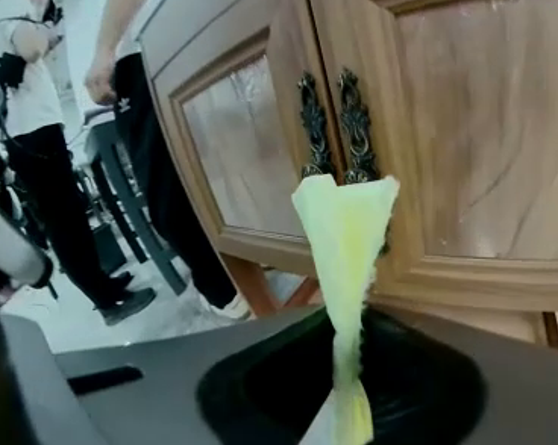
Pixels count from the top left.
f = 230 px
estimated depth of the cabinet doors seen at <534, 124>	6.4cm.
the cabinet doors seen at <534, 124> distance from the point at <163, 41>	37.3cm.
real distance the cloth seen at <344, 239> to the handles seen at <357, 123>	9.5cm.
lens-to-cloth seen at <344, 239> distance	7.3cm.
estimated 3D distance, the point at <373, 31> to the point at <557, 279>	21.6cm.
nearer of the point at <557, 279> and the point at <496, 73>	The point at <496, 73>.
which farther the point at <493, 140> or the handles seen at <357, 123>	The handles seen at <357, 123>.
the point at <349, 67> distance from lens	11.8cm.
